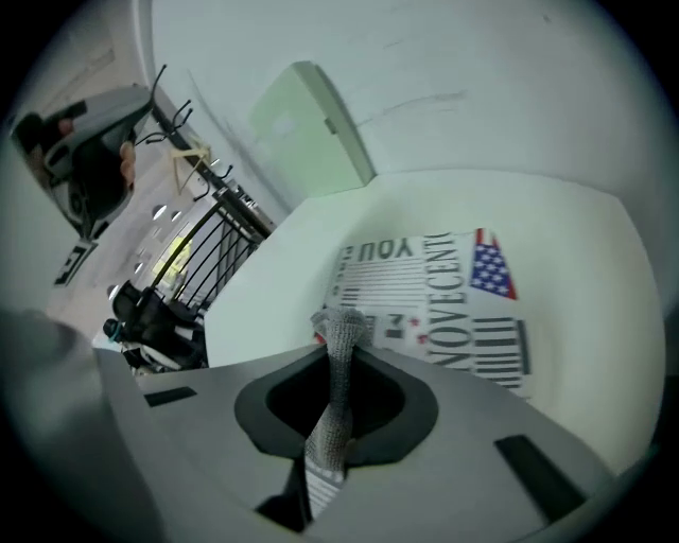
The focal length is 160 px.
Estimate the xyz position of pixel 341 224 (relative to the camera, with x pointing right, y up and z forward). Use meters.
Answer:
(0.002, 0.087, 0.311)

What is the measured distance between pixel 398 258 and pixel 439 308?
63mm

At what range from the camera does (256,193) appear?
96.9cm

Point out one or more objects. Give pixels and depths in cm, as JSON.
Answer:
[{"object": "grey knit cloth", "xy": [330, 418], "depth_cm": 8.4}]

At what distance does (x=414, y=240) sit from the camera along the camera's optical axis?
6.11 inches

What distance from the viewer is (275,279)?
0.30m

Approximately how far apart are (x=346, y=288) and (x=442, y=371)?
4.40 inches

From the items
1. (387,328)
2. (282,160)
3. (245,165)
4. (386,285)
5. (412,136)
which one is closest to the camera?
(387,328)

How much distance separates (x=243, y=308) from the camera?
11.87 inches

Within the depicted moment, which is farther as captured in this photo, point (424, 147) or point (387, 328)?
point (424, 147)

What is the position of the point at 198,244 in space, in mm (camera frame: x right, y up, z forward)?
(-2587, 441, 2376)

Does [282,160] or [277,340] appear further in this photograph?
[282,160]

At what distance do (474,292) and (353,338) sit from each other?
0.311 feet

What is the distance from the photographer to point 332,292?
168mm

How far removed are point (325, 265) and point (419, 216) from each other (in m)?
0.16

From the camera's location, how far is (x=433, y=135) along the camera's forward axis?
0.22m

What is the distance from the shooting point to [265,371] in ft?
0.21

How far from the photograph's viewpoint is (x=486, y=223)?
0.16 m
